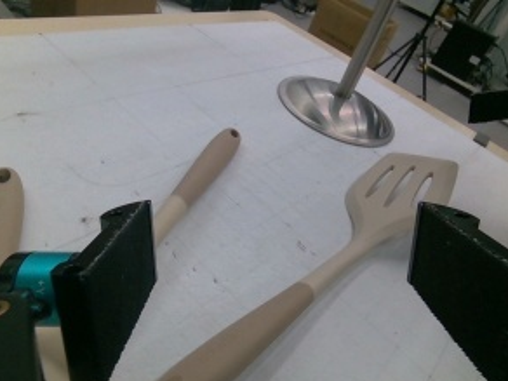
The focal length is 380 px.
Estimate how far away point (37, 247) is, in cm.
20.7
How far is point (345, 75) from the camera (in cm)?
42.6
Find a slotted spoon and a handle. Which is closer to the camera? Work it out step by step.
Slotted spoon: at (407, 176), depth ≈ 32.5 cm
Handle: at (204, 371), depth ≈ 17.0 cm
Comparison: 17.0 < 32.5
Answer: handle
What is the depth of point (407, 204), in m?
0.297
